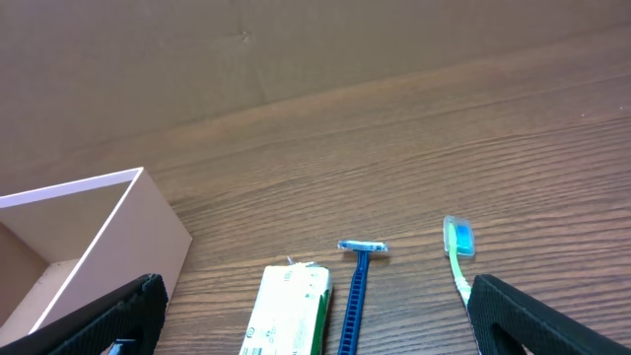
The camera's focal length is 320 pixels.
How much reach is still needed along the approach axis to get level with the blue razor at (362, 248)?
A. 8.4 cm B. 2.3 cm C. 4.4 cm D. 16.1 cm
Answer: D
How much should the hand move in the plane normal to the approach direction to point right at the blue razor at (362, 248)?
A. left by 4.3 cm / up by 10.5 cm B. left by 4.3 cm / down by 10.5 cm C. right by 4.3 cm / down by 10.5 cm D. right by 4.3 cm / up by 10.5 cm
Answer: C
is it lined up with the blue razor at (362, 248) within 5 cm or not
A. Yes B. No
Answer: B
